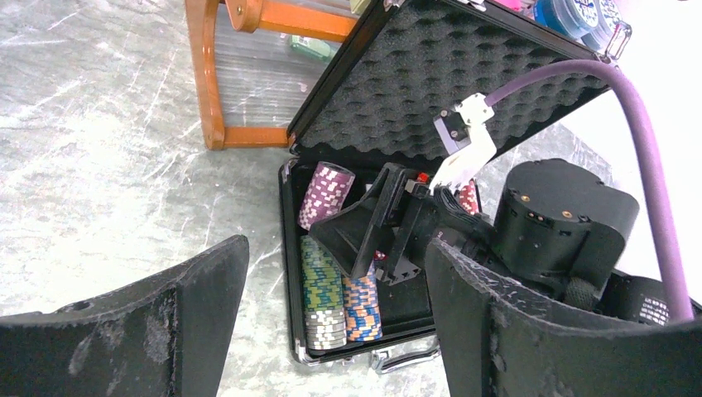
[request] Please compute the straight-line distance between the surface at (x=19, y=30) and the surface at (x=192, y=283). Give it in cm. No need to be exact. Answer in JSON.
[reply] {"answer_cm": 36}
[request] Depth to the surface at (x=598, y=101), please. Give it in cm. No need to be exact. Answer in JSON.
[reply] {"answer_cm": 70}
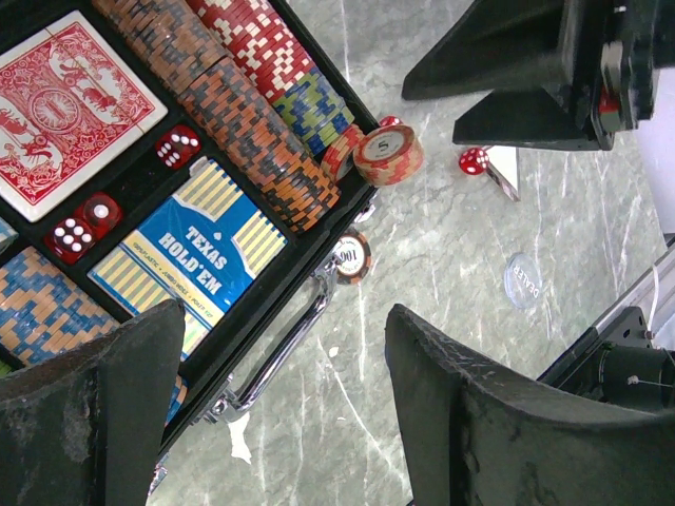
[request] Please compute the straight-line distance between the surface at (x=377, y=105) and the surface at (x=152, y=294). Give it in cm. No need to be exact. Answer in JSON.
[reply] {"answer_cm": 23}
[request] Depth to the surface at (x=422, y=305), please. Give it in cm. No need to be exact. Answer in JSON.
[reply] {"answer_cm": 37}
